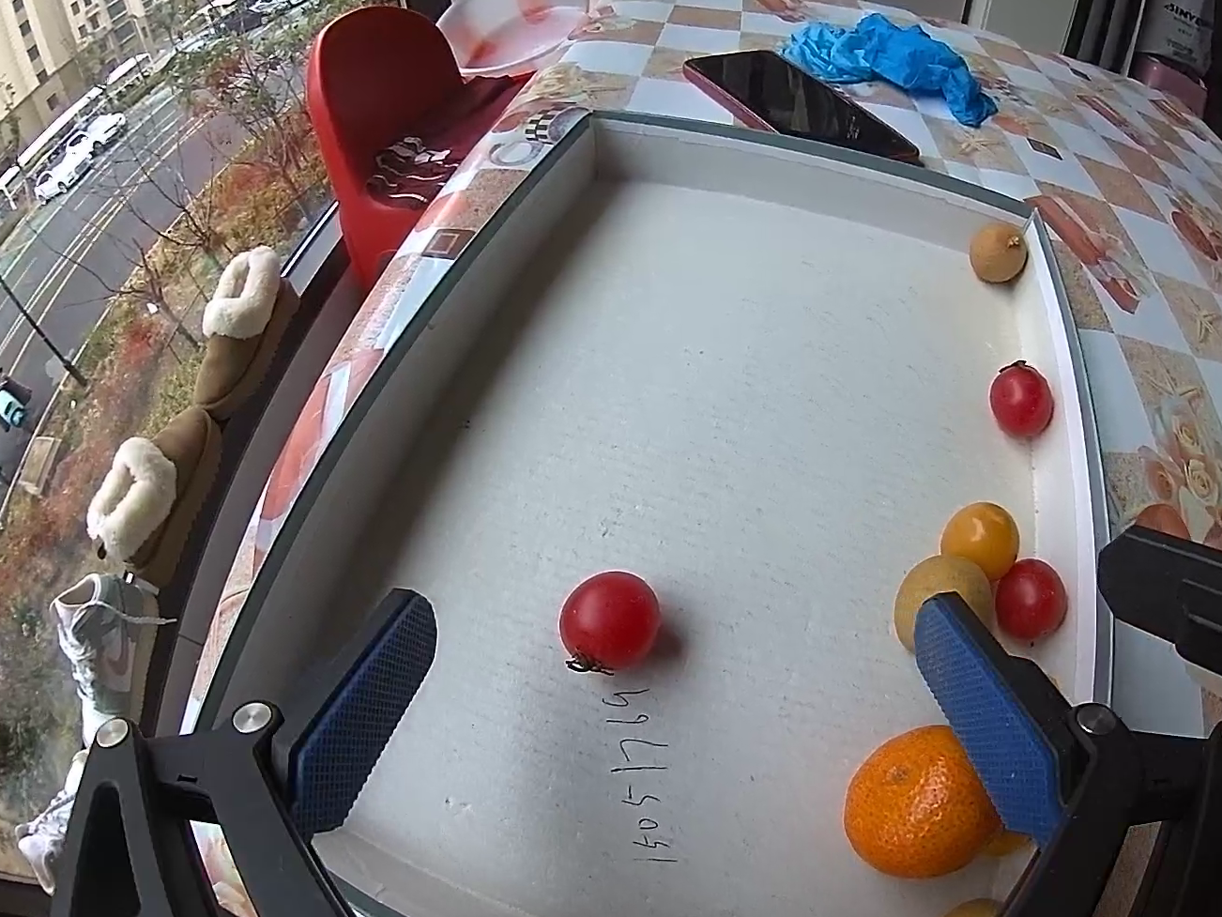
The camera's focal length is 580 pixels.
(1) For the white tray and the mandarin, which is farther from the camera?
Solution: the white tray
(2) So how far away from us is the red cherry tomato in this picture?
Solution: 12.5 centimeters
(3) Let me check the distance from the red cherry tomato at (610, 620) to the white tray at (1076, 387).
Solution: 15.9 centimeters
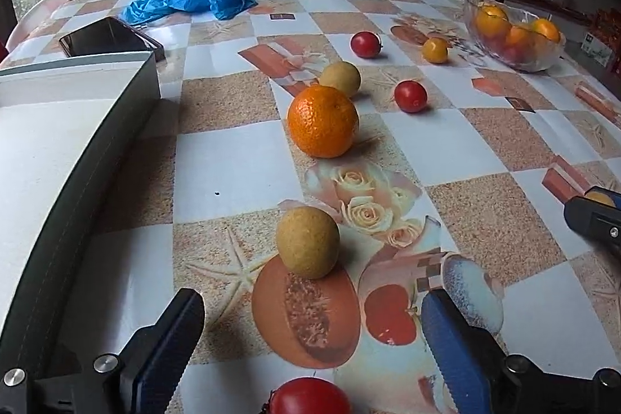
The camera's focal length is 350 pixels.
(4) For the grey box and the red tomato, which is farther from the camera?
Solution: the grey box
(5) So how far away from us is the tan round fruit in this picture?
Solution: 12.6 centimeters
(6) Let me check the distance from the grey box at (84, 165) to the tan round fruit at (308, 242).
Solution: 10.4 centimeters
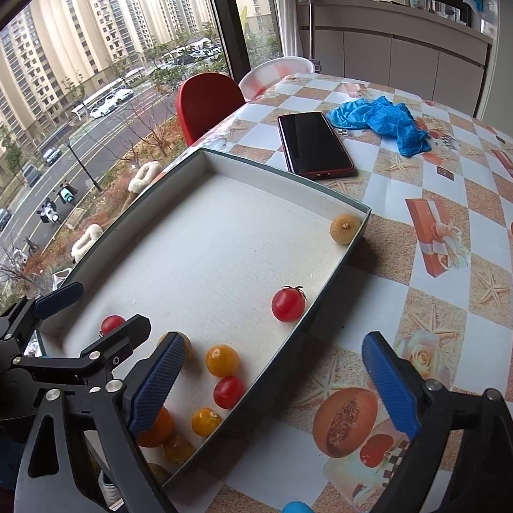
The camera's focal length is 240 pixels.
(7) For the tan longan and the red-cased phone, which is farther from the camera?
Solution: the red-cased phone
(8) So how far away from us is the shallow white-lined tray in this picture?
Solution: 22.0 centimeters
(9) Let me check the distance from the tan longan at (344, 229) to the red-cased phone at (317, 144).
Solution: 15.5 centimeters
